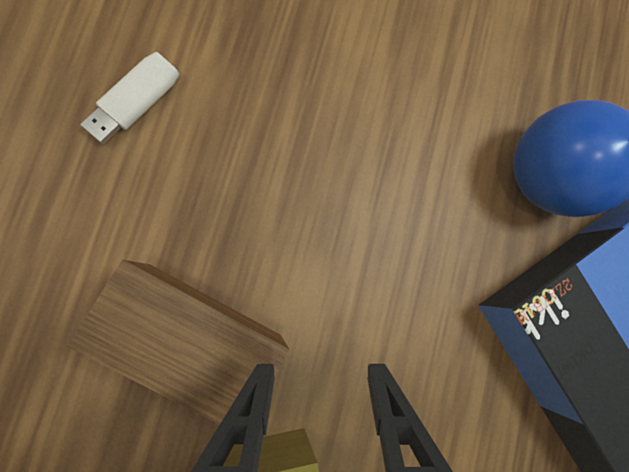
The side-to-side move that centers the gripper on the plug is 89 mm left.
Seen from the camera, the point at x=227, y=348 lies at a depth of 150 mm.
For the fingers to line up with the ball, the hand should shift 112 mm right.
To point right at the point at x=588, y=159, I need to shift 116 mm right and 56 mm up.
